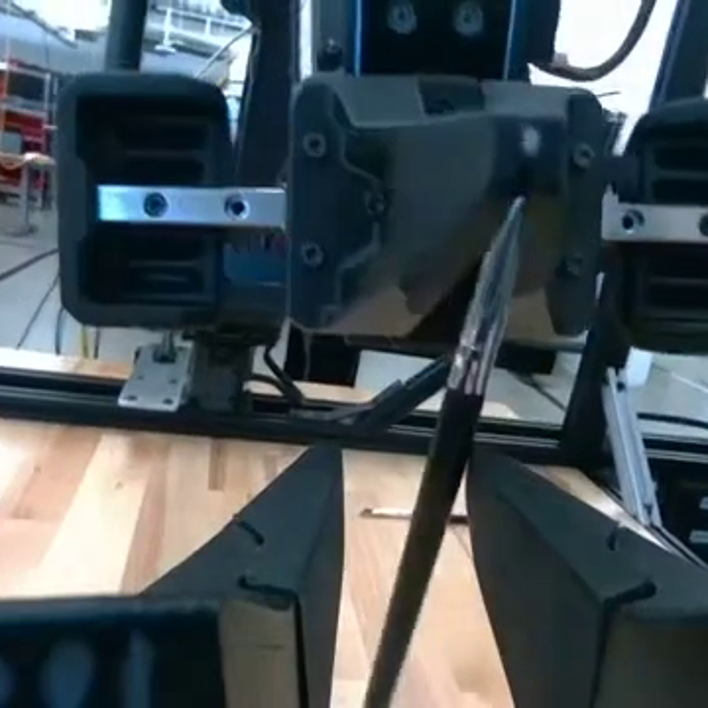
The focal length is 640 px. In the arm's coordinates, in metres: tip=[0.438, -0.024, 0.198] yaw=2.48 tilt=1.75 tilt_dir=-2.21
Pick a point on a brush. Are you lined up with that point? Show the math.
Brush: at (447, 425)
Spot straight below the gripper: (412, 481)
Error right in the image ≈ 0.005 m
Error up in the image ≈ 0.002 m
Image right, in the arm's axes = (cos(yaw), sin(yaw)) = (cos(2.48), sin(2.48)) = (-0.789, 0.614)
Image up, in the arm's axes = (-sin(yaw), cos(yaw)) = (-0.614, -0.789)
Move = error right · image right + error up · image up = 0.005 · (-0.789, 0.614) + 0.002 · (-0.614, -0.789) = (-0.005, 0.001) m
New position = tip + move = (0.438, -0.024) + (-0.005, 0.001) = (0.433, -0.023) m
Length of the move = √((-0.005)² + 0.001²) = 0.005 m
Lined up (within 0.02 m)? 0.005 < 0.02, so yes
